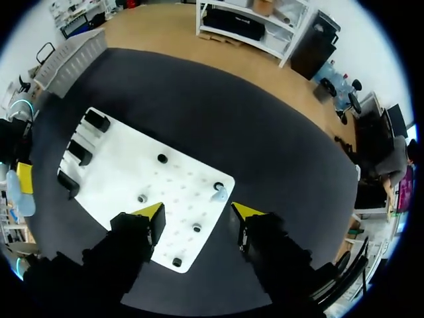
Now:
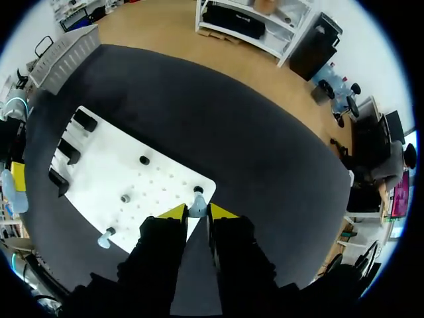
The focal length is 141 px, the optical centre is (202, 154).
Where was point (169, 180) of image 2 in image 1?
[188, 178]
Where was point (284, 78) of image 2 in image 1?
[286, 78]
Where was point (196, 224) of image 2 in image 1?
[216, 221]
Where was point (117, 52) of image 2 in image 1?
[125, 55]
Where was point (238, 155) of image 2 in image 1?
[253, 151]
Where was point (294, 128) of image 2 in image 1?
[303, 125]
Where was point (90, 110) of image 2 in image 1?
[101, 111]
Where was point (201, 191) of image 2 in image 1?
[222, 188]
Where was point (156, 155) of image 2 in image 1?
[173, 153]
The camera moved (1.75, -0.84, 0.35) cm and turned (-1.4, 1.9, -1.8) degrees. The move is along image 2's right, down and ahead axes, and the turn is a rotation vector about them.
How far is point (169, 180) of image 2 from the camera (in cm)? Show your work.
In image 1: (188, 178)
Lens distortion: small
Without the rotation = (188, 178) rotated by (1.4, -1.9, 1.8) degrees = (183, 174)
Shift in x = 183 − 169 = 14 px
Pixels from centre = 183 − 202 = -19 px
Depth = (focal length × move right − pixels from centre × move ahead) / shift = (141 × 1.75 − (-19) × 0.35) / 14 = (246.75 − (-6.65)) / 14 = 253.4 / 14 = 18.1 cm
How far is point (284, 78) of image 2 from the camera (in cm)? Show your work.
In image 1: (286, 78)
Lens distortion: too large to triangulate
Estimated depth ≈ 121.5 cm
